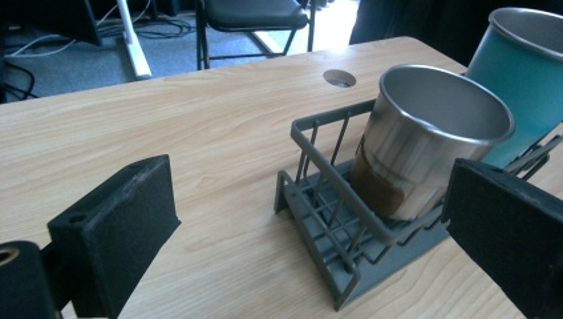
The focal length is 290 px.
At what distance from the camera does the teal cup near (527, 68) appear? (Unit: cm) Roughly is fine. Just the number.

18

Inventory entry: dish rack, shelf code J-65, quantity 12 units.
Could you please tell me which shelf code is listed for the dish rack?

Shelf code J-65

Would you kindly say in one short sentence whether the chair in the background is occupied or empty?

The visible seat of the chair is empty.

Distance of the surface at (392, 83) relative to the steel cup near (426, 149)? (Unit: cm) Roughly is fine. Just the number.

6

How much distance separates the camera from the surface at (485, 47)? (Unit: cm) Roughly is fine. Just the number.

20

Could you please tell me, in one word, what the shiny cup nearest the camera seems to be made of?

Metal

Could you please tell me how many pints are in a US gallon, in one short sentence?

There are 8 US pints in a US gallon.

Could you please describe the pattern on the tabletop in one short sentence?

The tabletop has a light wood-grain pattern.

